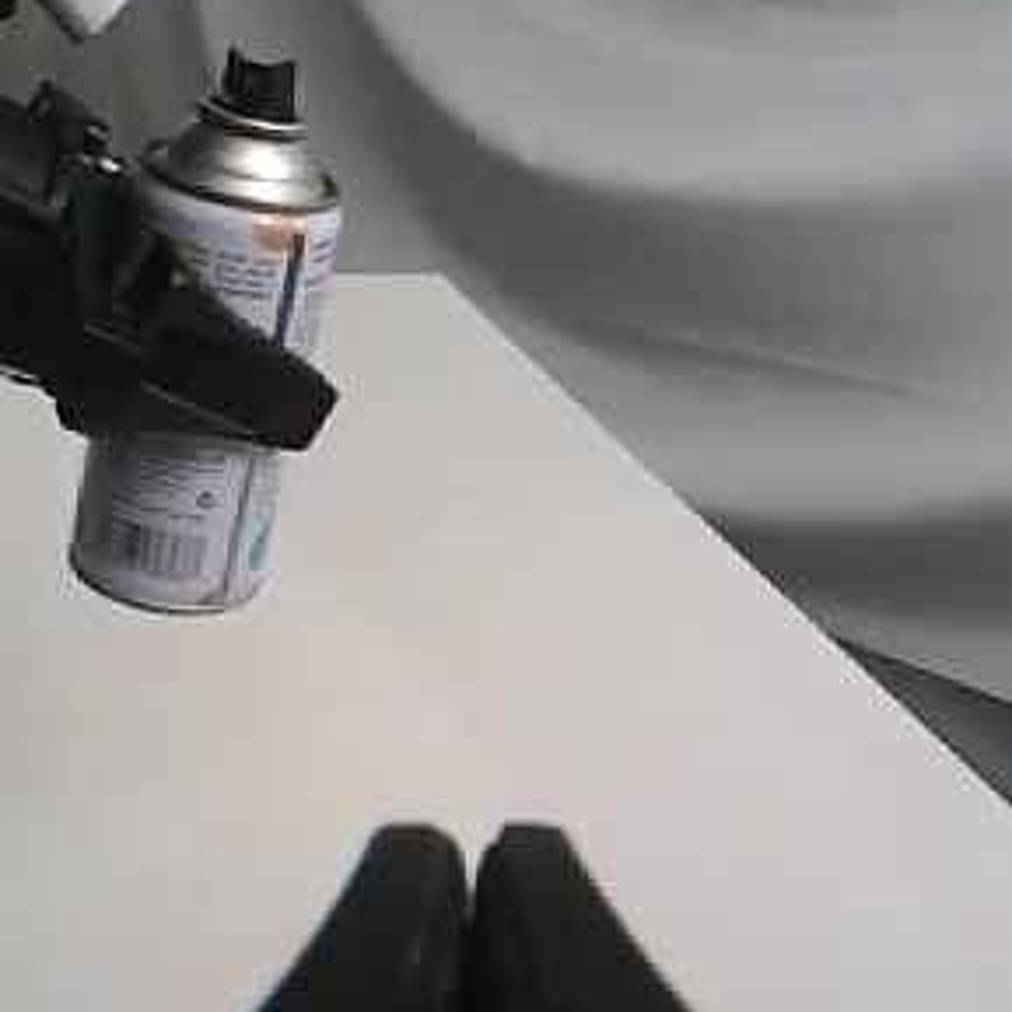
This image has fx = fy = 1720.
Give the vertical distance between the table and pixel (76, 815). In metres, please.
It's 0.000 m up.

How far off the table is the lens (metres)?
The camera is at 0.454 m.

